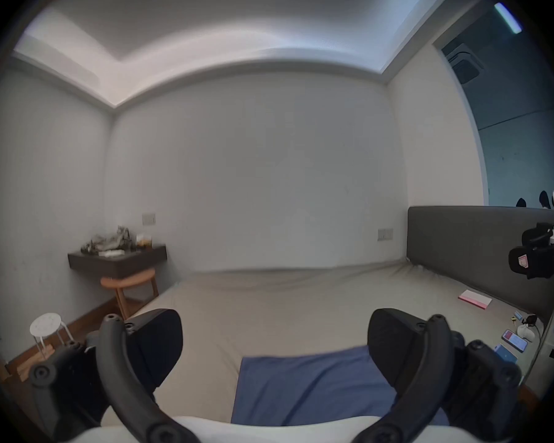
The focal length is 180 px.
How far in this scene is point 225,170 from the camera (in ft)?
4.509

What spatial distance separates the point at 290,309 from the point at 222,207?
952 millimetres

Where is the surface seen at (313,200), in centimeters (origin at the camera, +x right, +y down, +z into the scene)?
(29.5, -17.2, 138.8)

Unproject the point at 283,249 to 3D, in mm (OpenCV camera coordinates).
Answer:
(54, 230, 1409)

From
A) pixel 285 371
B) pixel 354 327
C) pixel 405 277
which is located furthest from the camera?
pixel 405 277

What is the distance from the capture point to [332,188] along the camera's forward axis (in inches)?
54.44

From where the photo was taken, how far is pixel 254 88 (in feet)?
4.344

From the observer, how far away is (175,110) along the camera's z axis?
1330 mm

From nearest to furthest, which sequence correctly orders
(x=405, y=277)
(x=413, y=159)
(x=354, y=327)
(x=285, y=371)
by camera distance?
(x=285, y=371) < (x=354, y=327) < (x=405, y=277) < (x=413, y=159)

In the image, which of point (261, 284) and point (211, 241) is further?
point (211, 241)

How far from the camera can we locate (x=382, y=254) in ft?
4.616

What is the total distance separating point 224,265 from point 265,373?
1092 mm

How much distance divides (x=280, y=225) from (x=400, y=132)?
1527mm

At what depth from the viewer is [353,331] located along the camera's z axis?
58.4 centimetres

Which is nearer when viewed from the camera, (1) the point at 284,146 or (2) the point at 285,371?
(2) the point at 285,371

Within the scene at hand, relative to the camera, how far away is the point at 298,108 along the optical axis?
4.392 ft

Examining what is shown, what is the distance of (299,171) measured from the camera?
137.5 cm

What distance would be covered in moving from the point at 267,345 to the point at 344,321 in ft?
1.163

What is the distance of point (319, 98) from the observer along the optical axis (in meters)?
1.330

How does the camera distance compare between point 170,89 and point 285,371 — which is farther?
point 170,89

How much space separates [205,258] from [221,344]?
972mm

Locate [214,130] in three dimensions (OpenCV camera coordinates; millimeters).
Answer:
(-549, -805, 1351)

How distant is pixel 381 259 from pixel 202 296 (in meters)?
1.498
